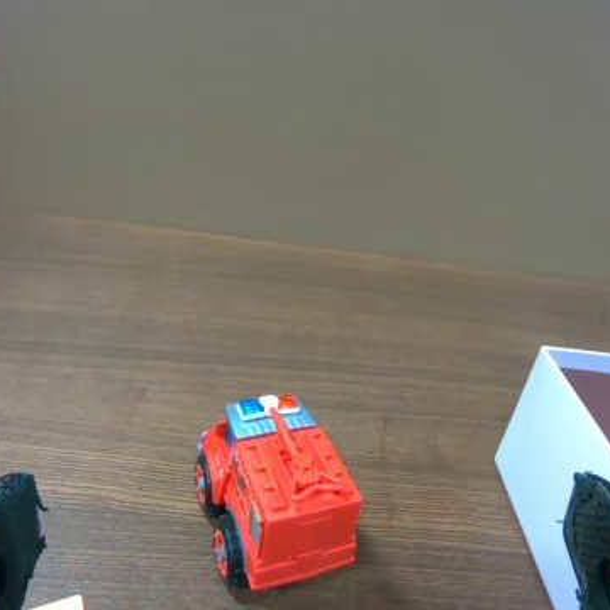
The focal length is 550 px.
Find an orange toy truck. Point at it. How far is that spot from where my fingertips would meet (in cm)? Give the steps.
Where the fingertips would meet: pixel (300, 501), depth ≈ 9.5 cm
Orange toy truck: pixel (277, 490), depth ≈ 22.8 cm
Ahead = object depth − fingertip depth = 22.8 − 9.5 = 13.3 cm
Right of the fingertips ≈ -1.1 cm
Down from the fingertips ≈ 4.2 cm
Straight-line distance = √(ahead² + right² + down²) = √(13.3² + (-1.1)² + 4.2²) = 14.0 cm
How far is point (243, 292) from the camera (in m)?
0.51
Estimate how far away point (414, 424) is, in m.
0.38
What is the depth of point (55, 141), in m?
0.58
